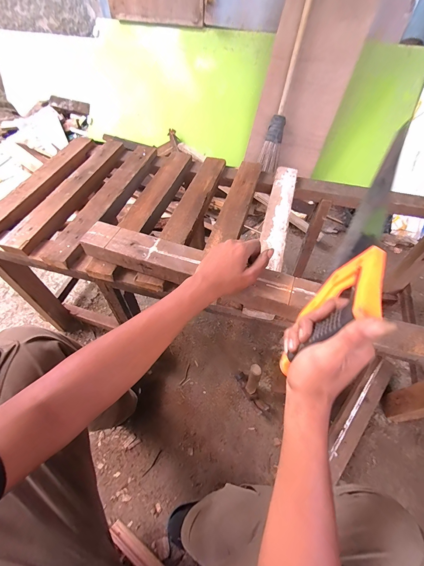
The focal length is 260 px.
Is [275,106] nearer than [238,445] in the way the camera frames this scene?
No

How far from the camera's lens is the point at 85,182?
2.247 feet

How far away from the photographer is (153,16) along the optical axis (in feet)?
4.28

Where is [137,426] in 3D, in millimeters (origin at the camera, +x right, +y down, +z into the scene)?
(-214, 409, 752)

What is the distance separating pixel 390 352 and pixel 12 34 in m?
2.56

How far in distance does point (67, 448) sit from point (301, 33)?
147.1 centimetres

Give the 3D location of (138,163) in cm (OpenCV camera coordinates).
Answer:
(-20.2, -32.9, 72.9)

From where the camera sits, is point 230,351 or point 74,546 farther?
point 230,351

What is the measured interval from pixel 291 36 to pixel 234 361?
1.25m

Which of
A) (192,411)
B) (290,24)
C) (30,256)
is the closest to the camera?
(30,256)

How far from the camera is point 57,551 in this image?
31.9 centimetres

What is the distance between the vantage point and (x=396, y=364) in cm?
81.8

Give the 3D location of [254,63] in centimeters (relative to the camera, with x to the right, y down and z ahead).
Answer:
(19.3, -99.5, 119.6)

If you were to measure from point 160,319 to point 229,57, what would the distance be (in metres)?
1.45

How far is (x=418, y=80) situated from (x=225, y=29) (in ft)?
2.85

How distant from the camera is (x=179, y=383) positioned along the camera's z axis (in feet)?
2.65

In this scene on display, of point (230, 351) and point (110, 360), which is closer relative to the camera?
point (110, 360)

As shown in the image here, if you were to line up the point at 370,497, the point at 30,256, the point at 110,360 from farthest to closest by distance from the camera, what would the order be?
the point at 30,256 > the point at 370,497 > the point at 110,360

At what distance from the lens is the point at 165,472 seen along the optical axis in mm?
691

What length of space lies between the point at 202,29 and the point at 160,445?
1.73m

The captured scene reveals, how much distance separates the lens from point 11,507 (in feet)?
1.01

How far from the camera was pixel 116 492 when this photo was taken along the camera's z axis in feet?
2.20

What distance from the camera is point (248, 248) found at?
409mm
